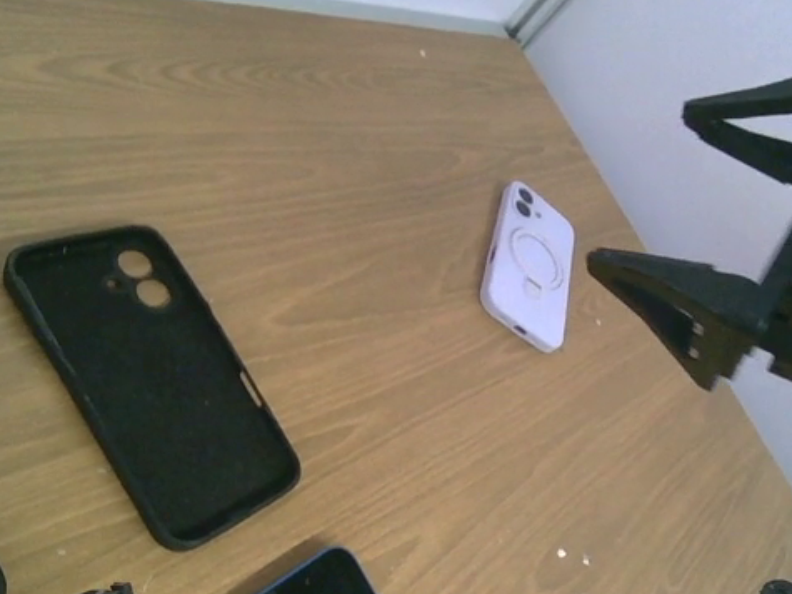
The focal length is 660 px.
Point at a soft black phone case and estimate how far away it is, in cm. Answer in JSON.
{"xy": [187, 431], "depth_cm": 29.8}
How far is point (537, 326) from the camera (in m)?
0.485
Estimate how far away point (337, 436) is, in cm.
35.3
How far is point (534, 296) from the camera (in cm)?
49.7
